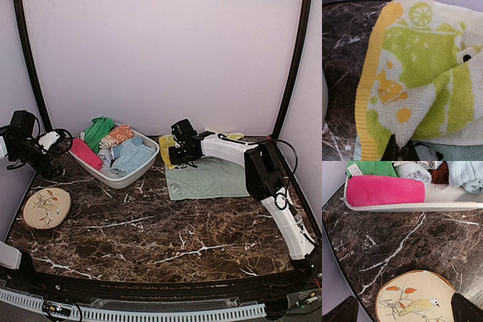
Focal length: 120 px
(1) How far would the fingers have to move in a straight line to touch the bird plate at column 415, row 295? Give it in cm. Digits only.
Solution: 16.6
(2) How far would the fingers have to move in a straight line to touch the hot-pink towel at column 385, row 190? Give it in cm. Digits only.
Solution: 18.2
